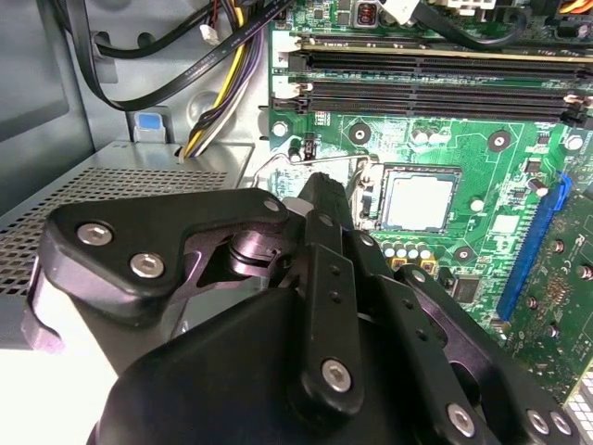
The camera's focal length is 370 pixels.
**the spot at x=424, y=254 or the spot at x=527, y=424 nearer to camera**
The spot at x=527, y=424

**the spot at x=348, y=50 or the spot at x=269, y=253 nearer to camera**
The spot at x=269, y=253

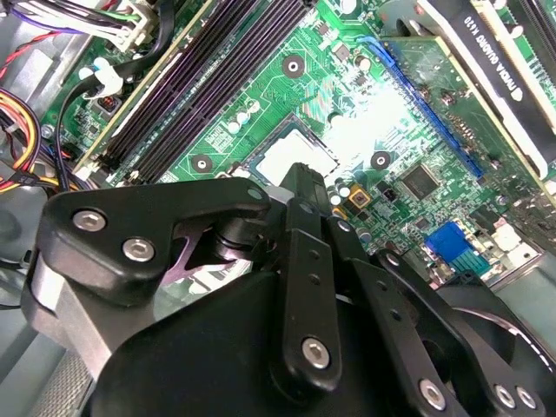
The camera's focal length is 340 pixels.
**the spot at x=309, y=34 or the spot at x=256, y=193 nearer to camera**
The spot at x=256, y=193

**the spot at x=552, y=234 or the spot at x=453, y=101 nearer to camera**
The spot at x=453, y=101

